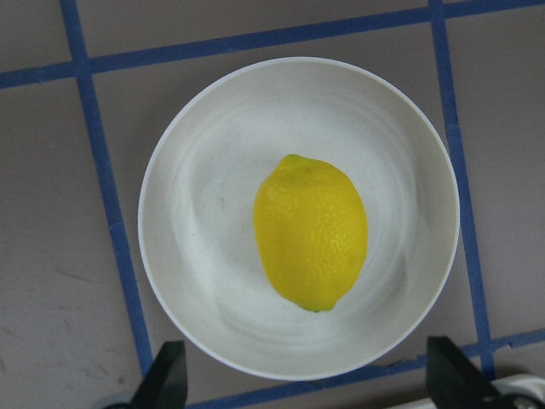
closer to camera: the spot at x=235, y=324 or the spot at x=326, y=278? the spot at x=326, y=278
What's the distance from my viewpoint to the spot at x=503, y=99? 26.9 cm
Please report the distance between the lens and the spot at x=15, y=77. 24.5 cm
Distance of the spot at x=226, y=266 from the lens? 26.2 cm
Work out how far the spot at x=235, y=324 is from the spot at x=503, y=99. 23.8 cm
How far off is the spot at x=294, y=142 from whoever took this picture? 25.8 cm
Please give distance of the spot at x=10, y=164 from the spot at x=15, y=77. 5.5 cm
